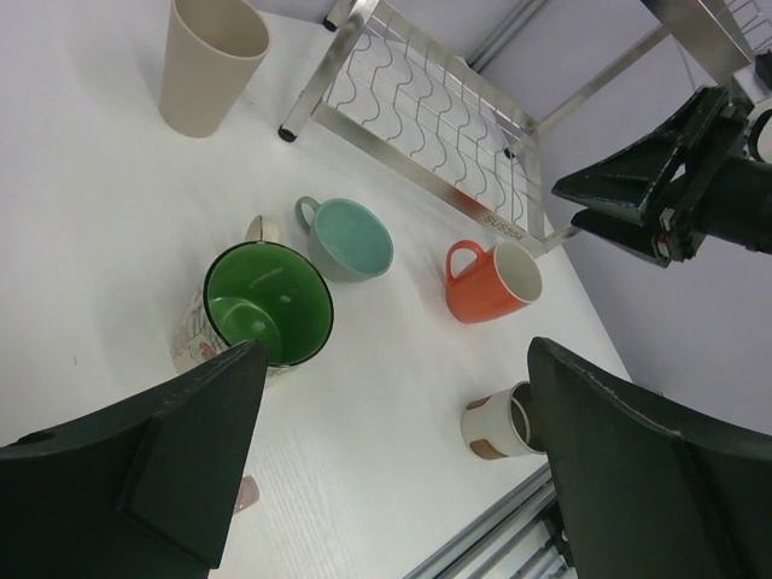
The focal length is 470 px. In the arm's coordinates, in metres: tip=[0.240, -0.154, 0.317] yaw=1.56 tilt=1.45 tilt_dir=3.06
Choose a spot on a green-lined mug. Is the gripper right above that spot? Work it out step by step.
Green-lined mug: at (268, 300)
Where the gripper would land: (187, 486)
Gap right in the image: about 0.028 m
Gap up in the image: about 0.158 m
Image right, in the arm's axes = (cos(yaw), sin(yaw)) = (cos(1.56), sin(1.56)) = (0.011, 1.000)
Image up, in the arm's axes = (-sin(yaw), cos(yaw)) = (-1.000, 0.011)
Move = gap right * image right + gap up * image up = 0.028 * (0.011, 1.000) + 0.158 * (-1.000, 0.011) = (-0.158, 0.030) m
Target = tip + move = (0.240, -0.154) + (-0.158, 0.030) = (0.082, -0.124) m
Length of the move = sqrt((-0.158)^2 + 0.030^2) = 0.161 m
Lined up (within 0.02 m)? 0.161 >= 0.02, so no
